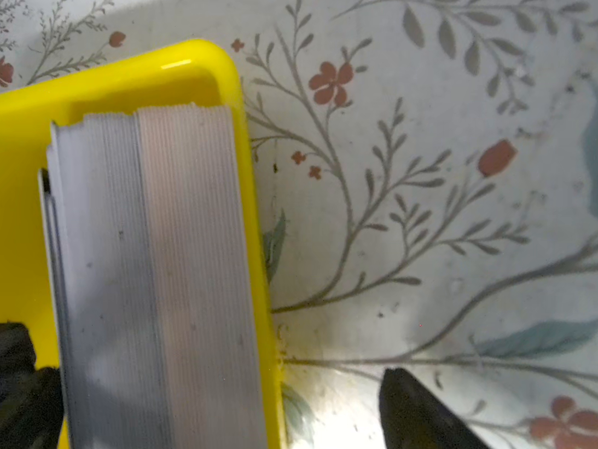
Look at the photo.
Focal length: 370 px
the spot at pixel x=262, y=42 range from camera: 4.5 in
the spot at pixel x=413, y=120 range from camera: 4.4 in
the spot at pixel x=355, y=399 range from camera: 5.0 in
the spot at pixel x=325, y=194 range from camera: 4.7 in
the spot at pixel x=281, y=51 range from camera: 4.4 in
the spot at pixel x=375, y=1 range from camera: 4.2 in
